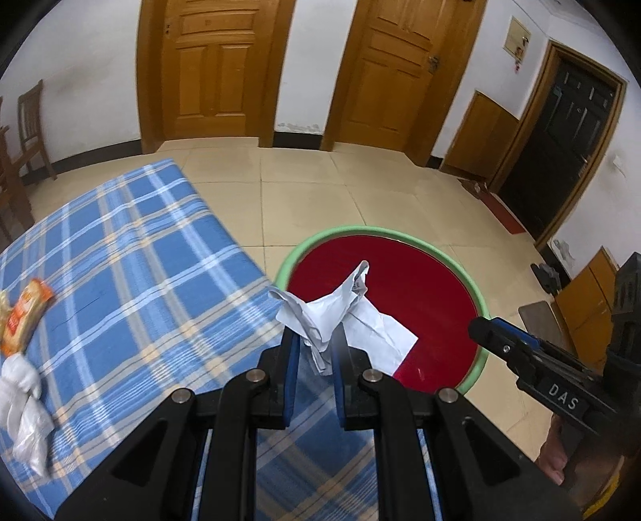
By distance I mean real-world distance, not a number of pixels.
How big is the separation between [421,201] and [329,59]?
1.130 metres

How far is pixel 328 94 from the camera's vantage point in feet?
4.478

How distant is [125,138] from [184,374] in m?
1.942

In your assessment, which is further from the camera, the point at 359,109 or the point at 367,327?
the point at 359,109

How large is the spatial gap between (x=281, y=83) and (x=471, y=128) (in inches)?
65.62

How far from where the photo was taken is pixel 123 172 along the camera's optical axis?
3.849 feet

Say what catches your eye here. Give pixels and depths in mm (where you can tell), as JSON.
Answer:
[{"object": "white plastic bag", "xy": [24, 405]}, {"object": "orange snack packet", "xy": [24, 317]}, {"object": "crumpled white paper", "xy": [341, 313], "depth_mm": 115}, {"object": "plaid tablecloth", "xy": [120, 261], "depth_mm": 186}]

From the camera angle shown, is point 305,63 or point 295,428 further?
point 305,63

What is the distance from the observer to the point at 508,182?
1972mm

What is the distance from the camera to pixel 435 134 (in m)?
1.696

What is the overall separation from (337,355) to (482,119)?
8.151ft

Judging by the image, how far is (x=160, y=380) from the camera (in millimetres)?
134

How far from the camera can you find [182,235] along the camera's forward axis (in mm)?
222

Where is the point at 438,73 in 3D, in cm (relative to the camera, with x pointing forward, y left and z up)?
(139.1, -100.3, 159.4)

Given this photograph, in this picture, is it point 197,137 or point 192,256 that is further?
point 197,137

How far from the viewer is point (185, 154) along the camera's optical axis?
1383 millimetres

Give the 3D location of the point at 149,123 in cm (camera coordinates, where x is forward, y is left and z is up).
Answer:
(119.0, 116.2, 98.3)

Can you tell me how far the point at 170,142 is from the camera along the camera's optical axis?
1.489 metres
